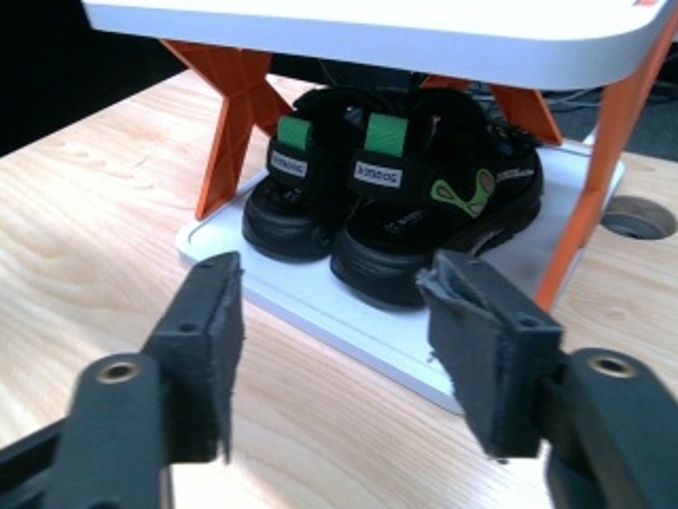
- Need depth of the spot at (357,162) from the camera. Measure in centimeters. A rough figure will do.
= 25
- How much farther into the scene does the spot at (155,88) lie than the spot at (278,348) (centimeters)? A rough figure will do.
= 32
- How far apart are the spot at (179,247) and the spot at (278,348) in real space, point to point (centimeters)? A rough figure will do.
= 11
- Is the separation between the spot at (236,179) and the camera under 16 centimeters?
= no
